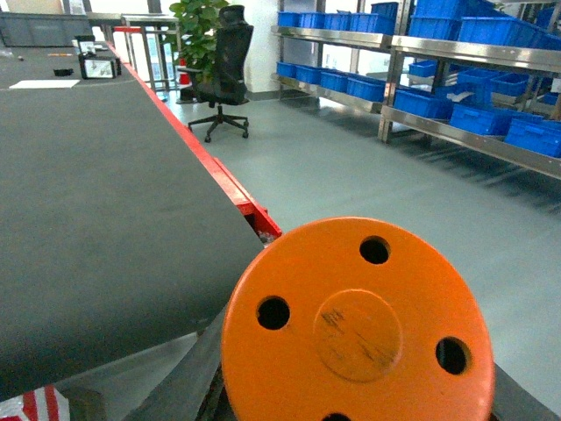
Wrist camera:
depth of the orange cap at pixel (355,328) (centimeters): 6.9
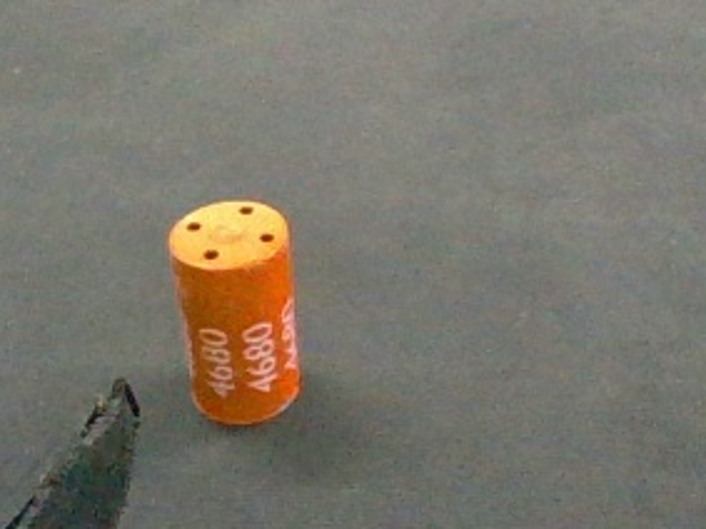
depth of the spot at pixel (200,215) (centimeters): 39.6
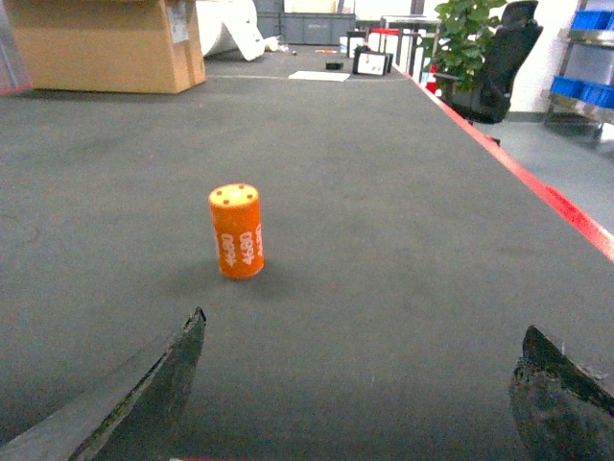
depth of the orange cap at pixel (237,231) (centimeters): 34.7
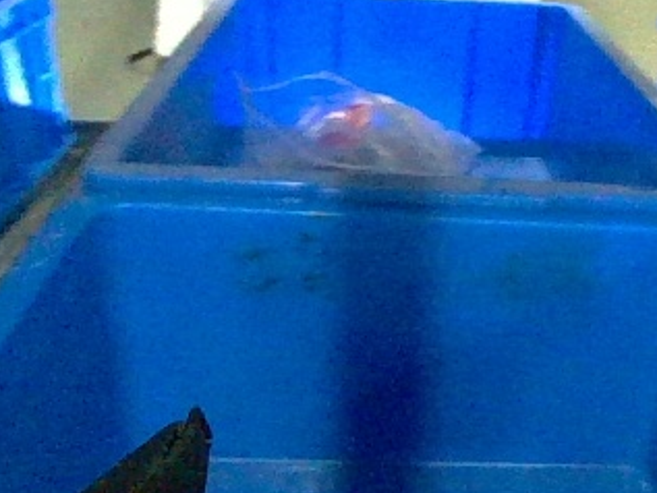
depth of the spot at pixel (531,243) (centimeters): 40.0
